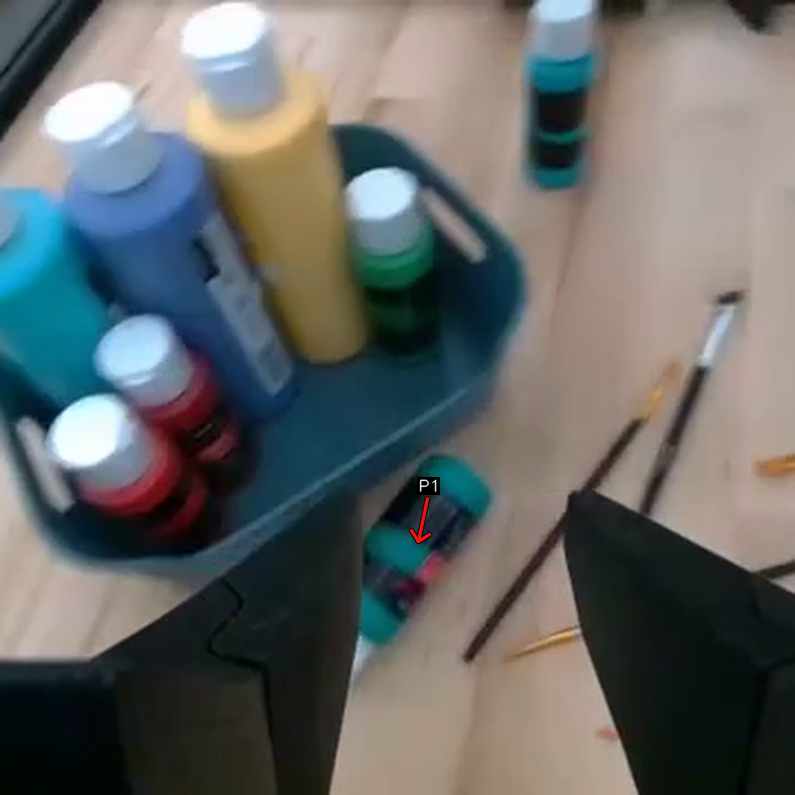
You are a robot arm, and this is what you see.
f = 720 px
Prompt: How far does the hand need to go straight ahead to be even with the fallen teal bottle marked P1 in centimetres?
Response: roughly 14.5 centimetres

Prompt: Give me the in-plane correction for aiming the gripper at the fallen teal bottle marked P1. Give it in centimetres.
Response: 0.5 centimetres to the left, 8.9 centimetres down

